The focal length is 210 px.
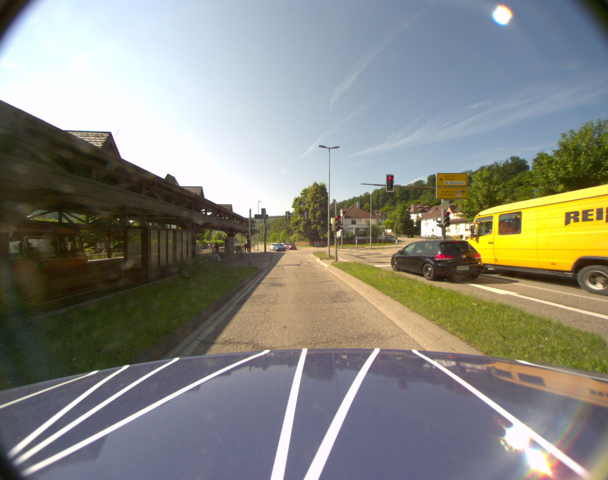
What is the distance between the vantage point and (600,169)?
485 inches

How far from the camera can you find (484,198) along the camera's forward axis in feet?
75.9

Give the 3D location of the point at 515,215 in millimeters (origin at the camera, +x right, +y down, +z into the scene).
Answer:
(7206, -931, 7298)

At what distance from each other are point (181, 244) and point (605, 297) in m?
14.5

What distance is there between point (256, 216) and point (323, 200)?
28.5 m

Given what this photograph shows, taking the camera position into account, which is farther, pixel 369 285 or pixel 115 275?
pixel 115 275

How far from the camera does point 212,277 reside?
971cm

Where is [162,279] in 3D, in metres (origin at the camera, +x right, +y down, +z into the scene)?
(-6.03, 1.59, 9.04)

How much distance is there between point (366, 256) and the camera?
20.9 meters

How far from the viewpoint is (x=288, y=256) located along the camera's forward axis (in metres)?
24.0

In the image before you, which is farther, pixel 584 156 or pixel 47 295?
pixel 584 156

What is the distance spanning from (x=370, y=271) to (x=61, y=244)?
1874 centimetres

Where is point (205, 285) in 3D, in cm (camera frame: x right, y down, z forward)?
(-366, 157, 785)

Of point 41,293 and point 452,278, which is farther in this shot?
point 41,293

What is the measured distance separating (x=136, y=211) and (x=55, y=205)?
174cm

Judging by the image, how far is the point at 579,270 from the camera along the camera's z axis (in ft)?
19.8

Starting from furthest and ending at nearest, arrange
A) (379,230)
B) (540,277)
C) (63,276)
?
1. (379,230)
2. (63,276)
3. (540,277)

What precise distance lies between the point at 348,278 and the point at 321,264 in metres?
6.77

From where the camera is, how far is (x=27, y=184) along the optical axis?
3.99 m

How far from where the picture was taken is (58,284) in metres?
10.9

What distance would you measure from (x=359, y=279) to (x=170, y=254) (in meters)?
8.39

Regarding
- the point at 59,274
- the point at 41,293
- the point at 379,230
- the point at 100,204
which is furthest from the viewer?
the point at 379,230

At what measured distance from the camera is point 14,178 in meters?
3.81
